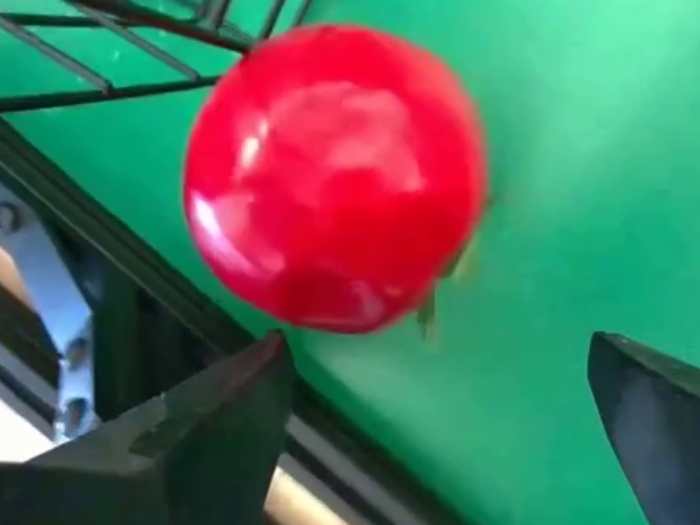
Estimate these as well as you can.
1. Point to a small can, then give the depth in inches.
The camera can't see the small can from here.
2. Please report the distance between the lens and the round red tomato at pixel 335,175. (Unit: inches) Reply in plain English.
In camera coordinates, the round red tomato at pixel 335,175 has a depth of 4.2 inches.
